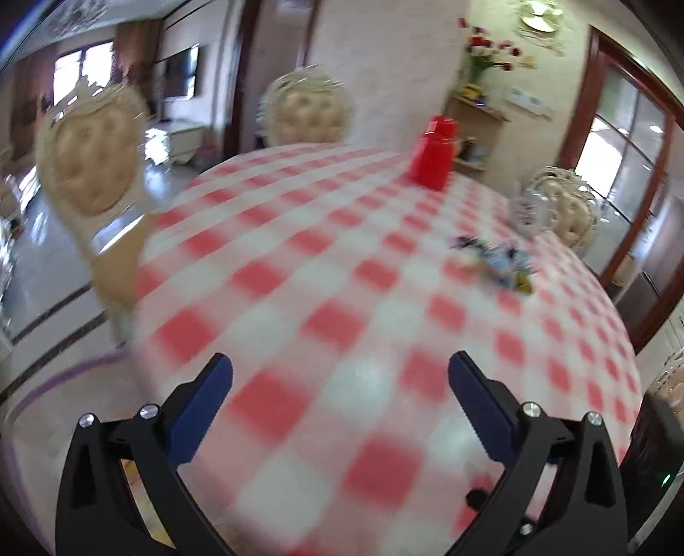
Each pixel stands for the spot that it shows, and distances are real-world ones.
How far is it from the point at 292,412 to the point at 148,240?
0.326 metres

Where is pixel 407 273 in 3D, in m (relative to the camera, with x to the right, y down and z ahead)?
(0.100, -0.012, 0.388)

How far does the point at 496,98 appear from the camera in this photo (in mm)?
1129

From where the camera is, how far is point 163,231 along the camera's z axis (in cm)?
34.3

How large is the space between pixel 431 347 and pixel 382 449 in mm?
138

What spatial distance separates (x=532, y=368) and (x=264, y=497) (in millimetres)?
362

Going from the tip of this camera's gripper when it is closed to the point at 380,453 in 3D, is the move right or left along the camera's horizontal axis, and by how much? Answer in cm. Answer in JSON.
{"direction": "right", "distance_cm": 3.3}

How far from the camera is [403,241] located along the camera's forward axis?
460 millimetres

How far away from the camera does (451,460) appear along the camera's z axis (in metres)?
0.186

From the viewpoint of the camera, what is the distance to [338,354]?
25.7 centimetres

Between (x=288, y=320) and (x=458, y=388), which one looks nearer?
(x=458, y=388)

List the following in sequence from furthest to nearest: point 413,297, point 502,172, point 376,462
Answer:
1. point 502,172
2. point 413,297
3. point 376,462

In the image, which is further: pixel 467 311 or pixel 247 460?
pixel 467 311

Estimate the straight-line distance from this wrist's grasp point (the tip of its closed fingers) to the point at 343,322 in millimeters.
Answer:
160

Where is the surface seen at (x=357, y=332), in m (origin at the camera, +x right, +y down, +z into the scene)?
(0.018, 0.055, 0.284)

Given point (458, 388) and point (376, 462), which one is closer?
point (458, 388)

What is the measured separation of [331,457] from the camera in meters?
0.178

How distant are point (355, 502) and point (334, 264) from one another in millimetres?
290

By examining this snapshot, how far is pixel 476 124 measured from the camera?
1243mm

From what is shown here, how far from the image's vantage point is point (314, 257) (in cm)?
36.9

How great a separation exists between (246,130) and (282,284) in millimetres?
2753

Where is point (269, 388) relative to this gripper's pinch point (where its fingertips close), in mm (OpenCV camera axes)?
(-62, 60, 82)

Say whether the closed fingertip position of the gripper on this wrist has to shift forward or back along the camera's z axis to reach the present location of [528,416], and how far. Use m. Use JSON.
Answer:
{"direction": "back", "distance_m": 0.070}

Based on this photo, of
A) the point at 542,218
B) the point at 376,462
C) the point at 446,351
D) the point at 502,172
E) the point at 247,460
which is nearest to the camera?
the point at 247,460

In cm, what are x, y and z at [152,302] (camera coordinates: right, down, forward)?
(-21.6, 2.4, 24.6)

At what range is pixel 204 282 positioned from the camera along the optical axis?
0.288 m

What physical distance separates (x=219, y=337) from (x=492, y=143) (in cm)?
175.6
